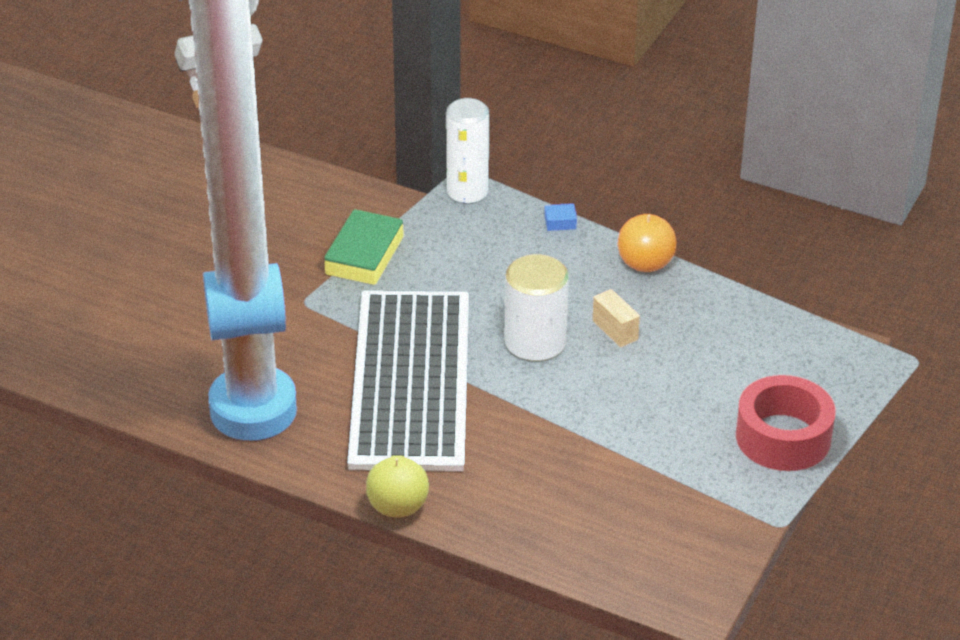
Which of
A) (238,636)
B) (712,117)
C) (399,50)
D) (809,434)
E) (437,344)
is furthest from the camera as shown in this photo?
(712,117)

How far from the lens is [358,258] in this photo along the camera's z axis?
9.147 ft

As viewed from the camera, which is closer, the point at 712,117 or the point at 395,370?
the point at 395,370

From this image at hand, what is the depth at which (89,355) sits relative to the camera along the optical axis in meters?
2.692

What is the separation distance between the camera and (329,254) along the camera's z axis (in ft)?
9.166

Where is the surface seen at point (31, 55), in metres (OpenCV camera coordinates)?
(-0.900, -0.531, 4.521)

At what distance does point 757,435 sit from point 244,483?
0.580 metres

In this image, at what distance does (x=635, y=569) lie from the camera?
243.2 cm

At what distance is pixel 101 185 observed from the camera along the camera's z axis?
116.00 inches

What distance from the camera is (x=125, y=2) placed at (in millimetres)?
4670

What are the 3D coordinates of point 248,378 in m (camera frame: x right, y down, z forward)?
(-0.261, 0.066, 2.543)

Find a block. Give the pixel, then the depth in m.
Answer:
(560,217), 2.869 m

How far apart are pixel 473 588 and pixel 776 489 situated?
3.260 ft

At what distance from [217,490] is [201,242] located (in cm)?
82.3

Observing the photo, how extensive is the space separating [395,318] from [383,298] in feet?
0.145

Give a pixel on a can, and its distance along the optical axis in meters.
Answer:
[467, 150], 2.859 meters

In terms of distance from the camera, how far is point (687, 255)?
404.5 cm

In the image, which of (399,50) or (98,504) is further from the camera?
(399,50)

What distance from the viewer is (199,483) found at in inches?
141.75
